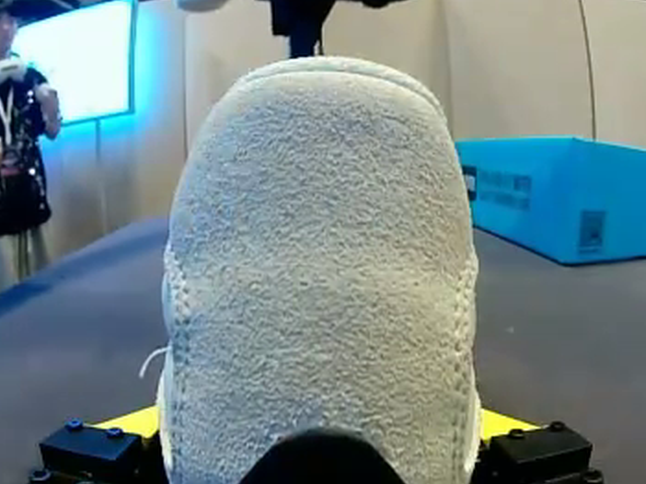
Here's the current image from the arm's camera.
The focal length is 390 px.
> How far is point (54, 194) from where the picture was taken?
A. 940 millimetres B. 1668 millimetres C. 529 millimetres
B
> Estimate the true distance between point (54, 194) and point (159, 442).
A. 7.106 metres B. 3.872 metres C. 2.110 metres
C
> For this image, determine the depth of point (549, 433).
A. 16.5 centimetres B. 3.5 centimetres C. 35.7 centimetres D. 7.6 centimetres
D
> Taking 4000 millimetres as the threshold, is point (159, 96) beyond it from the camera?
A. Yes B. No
B
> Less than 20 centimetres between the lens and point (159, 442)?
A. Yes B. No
A
